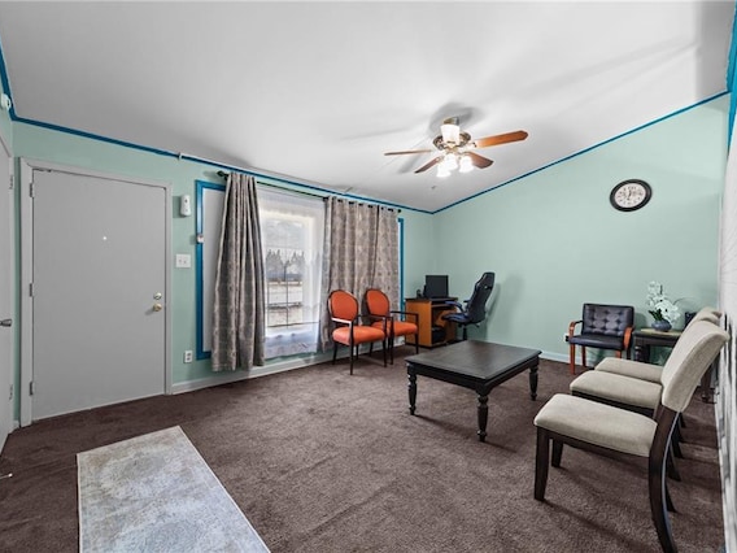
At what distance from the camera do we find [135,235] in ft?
9.46

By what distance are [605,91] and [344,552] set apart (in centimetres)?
395

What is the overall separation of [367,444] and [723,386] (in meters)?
2.46

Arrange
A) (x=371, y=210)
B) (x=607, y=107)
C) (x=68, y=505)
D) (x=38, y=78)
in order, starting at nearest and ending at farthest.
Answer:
(x=68, y=505), (x=38, y=78), (x=607, y=107), (x=371, y=210)

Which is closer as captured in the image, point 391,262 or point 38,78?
point 38,78

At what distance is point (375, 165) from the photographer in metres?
3.94

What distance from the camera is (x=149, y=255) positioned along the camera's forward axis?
2960 millimetres

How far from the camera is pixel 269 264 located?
387 centimetres

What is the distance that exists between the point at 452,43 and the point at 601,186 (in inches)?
124

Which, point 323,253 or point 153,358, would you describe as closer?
point 153,358

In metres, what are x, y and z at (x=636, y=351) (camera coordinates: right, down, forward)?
(2.80, 0.78, 3.70)

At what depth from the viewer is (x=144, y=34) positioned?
183 centimetres

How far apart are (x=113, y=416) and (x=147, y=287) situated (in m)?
1.08

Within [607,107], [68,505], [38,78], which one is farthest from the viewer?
[607,107]

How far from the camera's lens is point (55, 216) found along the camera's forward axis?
8.24 feet

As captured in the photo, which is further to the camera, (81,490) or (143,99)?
(143,99)

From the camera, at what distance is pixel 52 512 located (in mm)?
1555

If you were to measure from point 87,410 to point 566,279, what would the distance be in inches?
212

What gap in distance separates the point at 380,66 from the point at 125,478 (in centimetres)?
300

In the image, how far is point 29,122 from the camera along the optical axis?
2.40 metres

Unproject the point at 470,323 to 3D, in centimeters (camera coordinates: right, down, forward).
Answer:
(145, 68, 493)

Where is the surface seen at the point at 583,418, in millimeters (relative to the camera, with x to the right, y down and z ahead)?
(1037, 691, 1695)

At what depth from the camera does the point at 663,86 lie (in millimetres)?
3224
